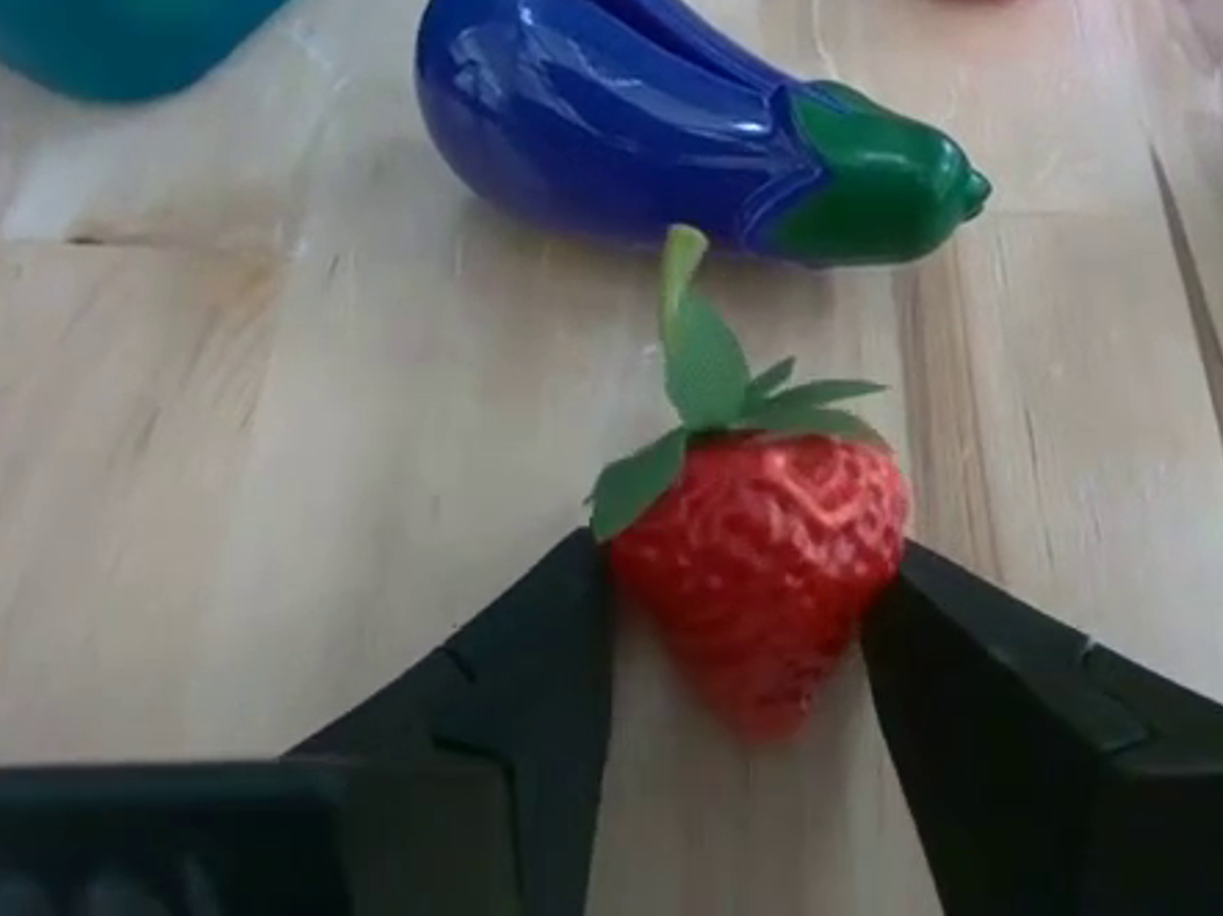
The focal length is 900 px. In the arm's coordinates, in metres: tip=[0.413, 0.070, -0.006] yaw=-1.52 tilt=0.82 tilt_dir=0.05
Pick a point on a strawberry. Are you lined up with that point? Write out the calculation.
Strawberry: pixel (759, 554)
Going straight down, the gripper lands at: (760, 567)
Gap right in the picture ~ -0.002 m
Gap up in the picture ~ -0.005 m
Picture right, in the arm's axes = (cos(yaw), sin(yaw)) = (cos(-1.52), sin(-1.52)) = (0.051, -0.999)
Picture up, in the arm's axes = (-sin(yaw), cos(yaw)) = (0.999, 0.051)
Move = gap right * picture right + gap up * picture up = -0.002 * (0.051, -0.999) + (-0.005) * (0.999, 0.051) = (-0.005, 0.002) m
Goal = tip + move = (0.413, 0.070) + (-0.005, 0.002) = (0.408, 0.072) m
Distance to move = sqrt((-0.005)**2 + 0.002**2) = 0.005 m
Lined up (within 0.02 m)? 0.005 < 0.02, so yes
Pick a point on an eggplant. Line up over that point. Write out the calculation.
Eggplant: pixel (676, 134)
Going straight down, the gripper lands at: (760, 567)
Gap right in the picture ~ -0.011 m
Gap up in the picture ~ 0.047 m
Picture right, in the arm's axes = (cos(yaw), sin(yaw)) = (cos(-1.52), sin(-1.52)) = (0.051, -0.999)
Picture up, in the arm's axes = (-sin(yaw), cos(yaw)) = (0.999, 0.051)
Move = gap right * picture right + gap up * picture up = -0.011 * (0.051, -0.999) + 0.047 * (0.999, 0.051) = (0.046, 0.013) m
Goal = tip + move = (0.413, 0.070) + (0.046, 0.013) = (0.459, 0.083) m
Distance to move = sqrt(0.046**2 + 0.013**2) = 0.048 m
Already lined up (within 0.02 m)? 0.048 >= 0.02, so no
